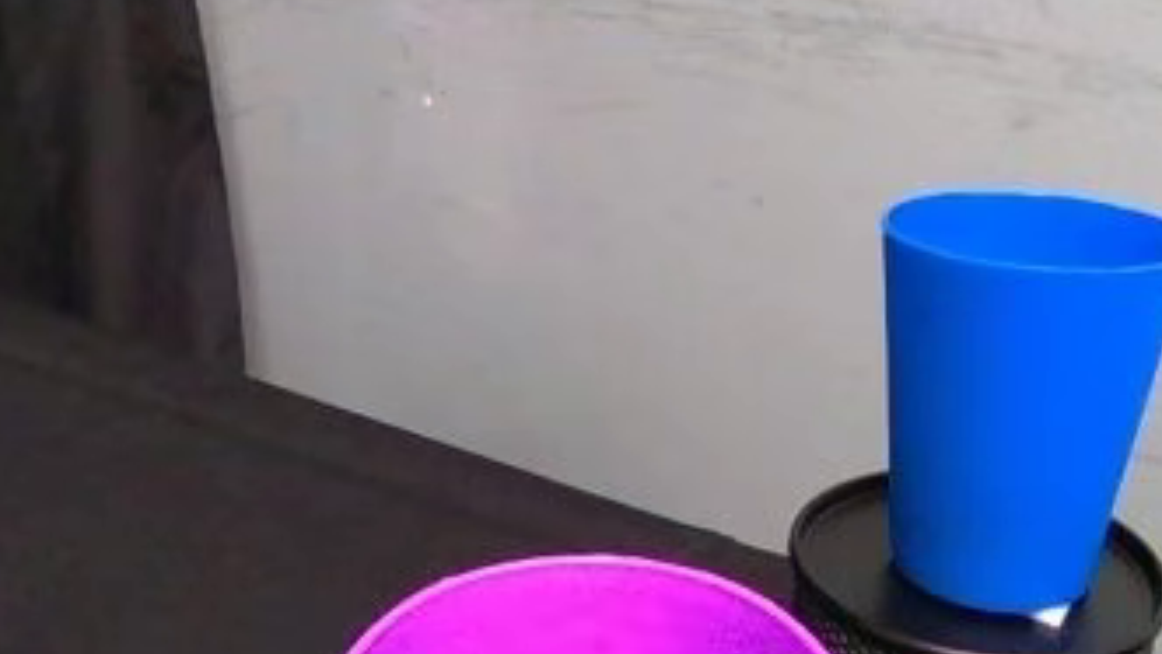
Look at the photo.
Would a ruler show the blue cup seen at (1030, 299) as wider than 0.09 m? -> Nope.
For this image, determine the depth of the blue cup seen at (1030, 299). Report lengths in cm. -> 26.7
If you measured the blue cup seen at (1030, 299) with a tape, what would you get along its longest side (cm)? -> 9.7
